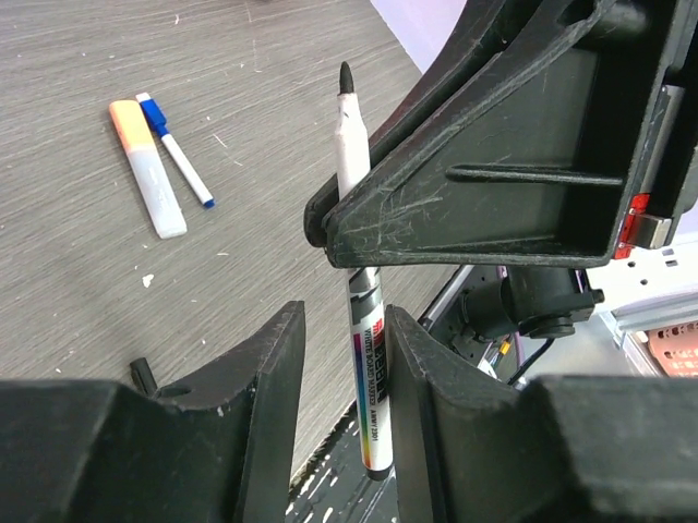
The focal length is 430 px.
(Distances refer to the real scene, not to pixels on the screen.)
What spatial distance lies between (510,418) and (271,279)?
13.73 inches

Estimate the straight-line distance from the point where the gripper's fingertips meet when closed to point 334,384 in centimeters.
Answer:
25.1

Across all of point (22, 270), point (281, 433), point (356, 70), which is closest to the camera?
point (281, 433)

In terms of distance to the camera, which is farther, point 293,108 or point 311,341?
point 293,108

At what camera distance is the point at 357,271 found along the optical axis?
0.114m

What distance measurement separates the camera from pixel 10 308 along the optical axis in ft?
0.879

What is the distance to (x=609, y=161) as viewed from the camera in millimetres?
114

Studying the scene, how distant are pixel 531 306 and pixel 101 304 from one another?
365mm

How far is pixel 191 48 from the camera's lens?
417mm

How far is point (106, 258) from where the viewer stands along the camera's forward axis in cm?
30.9

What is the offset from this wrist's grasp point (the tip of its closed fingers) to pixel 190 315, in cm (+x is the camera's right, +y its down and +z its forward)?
(-12.1, 2.3, 18.1)

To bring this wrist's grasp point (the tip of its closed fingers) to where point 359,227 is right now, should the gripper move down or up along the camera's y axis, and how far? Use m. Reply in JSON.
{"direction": "up", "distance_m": 0.025}

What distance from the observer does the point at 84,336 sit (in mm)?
286

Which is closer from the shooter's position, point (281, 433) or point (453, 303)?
point (281, 433)

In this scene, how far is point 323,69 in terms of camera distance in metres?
0.519

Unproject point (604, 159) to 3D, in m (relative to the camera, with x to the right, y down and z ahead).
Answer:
(0.069, -0.028, 0.115)

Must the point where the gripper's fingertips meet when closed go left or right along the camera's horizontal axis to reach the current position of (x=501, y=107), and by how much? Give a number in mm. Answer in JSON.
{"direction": "right", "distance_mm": 40}

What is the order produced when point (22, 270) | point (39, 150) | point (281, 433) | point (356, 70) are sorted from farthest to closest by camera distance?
1. point (356, 70)
2. point (39, 150)
3. point (22, 270)
4. point (281, 433)

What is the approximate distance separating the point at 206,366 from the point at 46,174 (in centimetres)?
30.0

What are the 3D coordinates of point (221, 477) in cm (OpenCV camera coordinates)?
(-1.8, 3.0, 6.0)

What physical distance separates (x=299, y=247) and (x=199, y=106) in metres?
0.163

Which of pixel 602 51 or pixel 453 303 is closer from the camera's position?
pixel 602 51

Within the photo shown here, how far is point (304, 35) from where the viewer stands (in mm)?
522

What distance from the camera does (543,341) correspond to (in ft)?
1.936

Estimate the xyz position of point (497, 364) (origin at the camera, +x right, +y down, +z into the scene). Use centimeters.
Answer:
(18.2, 12.4, 52.1)

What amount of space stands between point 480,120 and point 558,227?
0.044 meters

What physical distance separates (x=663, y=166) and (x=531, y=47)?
0.176 feet
